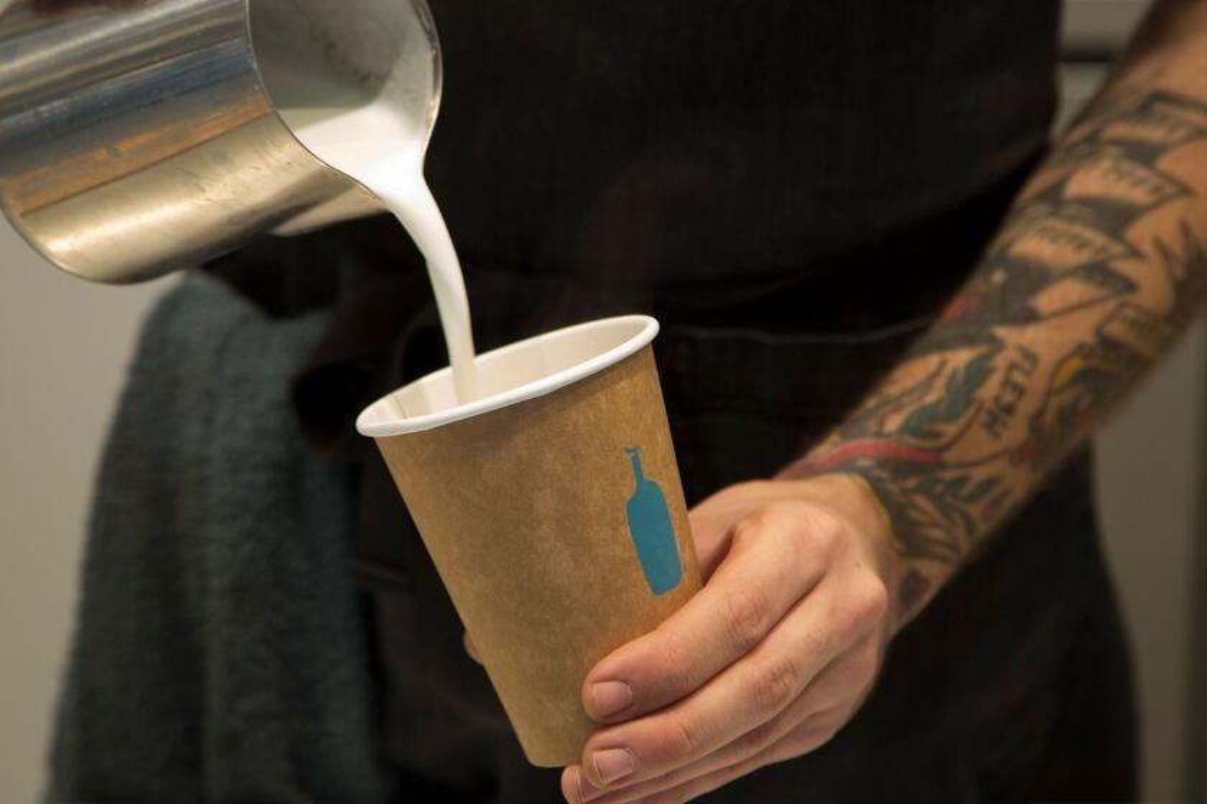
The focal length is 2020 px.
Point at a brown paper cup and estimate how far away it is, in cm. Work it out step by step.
Pixel: (546, 510)
Endpoints: (533, 338), (568, 760)
Span in pixels = sqrt((568 - 533)**2 + (760 - 338)**2) = 423 px
True span ~ 12.1 cm
Distance = focal length * true span / span in pixels = 2020 * 12.1 / 423 = 57.8 cm
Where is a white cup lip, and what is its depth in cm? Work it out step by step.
Pixel: (518, 391)
Endpoints: (357, 431), (655, 328)
Span in pixels = sqrt((655 - 357)**2 + (431 - 328)**2) = 315 px
True span ~ 8.7 cm
Distance = focal length * true span / span in pixels = 2020 * 8.7 / 315 = 55.8 cm
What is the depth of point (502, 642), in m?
0.591
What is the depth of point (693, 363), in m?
0.768
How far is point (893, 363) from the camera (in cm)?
77.6
